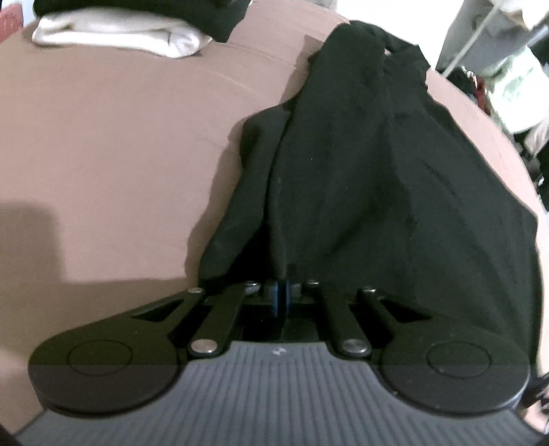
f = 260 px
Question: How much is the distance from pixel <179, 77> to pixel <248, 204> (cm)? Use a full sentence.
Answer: Pixel <248, 204> lies at a distance from pixel <179, 77> of about 15.6 centimeters.

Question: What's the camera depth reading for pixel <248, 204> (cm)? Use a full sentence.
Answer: From where the picture was taken, pixel <248, 204> is about 16.2 centimeters away.

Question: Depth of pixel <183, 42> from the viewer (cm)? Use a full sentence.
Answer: Pixel <183, 42> has a depth from the camera of 21.4 centimeters.

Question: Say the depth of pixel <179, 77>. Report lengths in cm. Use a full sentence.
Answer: Seen from the camera, pixel <179, 77> lies at a depth of 20.9 centimeters.

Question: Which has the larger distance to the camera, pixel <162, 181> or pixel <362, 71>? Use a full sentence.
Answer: Comparing pixel <162, 181> with pixel <362, 71>, the object at greater depth is pixel <362, 71>.

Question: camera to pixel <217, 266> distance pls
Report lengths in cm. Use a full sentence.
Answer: The camera sees pixel <217, 266> at a depth of 13.9 centimeters.

